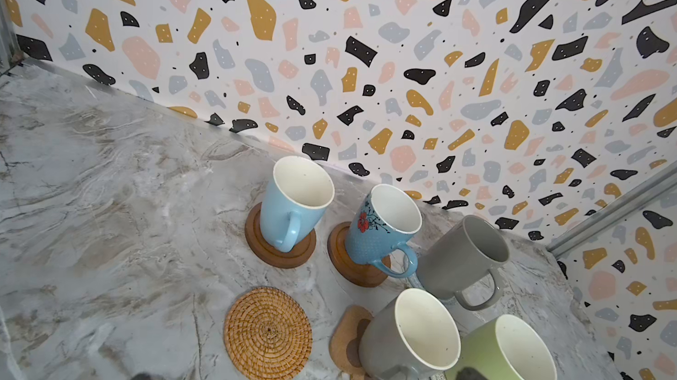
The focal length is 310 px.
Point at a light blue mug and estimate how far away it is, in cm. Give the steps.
Position in the image: (306, 193)
Edges: (265, 240), (316, 163)
Size in the image = √((316 - 265)² + (240 - 163)²) = 92 px
Physical size ≈ 11.8 cm
Distance = focal length × physical size / size in the image = 310 × 11.8 / 92 = 39.8 cm
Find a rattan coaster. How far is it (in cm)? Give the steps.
Position in the image: (267, 328)
Edges: (232, 360), (304, 312)
Size in the image = √((304 - 232)² + (360 - 312)²) = 87 px
Physical size ≈ 10.1 cm
Distance = focal length × physical size / size in the image = 310 × 10.1 / 87 = 36.0 cm
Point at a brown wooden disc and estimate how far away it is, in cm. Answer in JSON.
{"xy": [270, 255], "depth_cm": 42.0}
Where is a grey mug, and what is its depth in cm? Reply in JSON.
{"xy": [471, 252], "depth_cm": 42.9}
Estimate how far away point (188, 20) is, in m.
0.459
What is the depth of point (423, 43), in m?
0.478
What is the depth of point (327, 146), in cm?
61.5
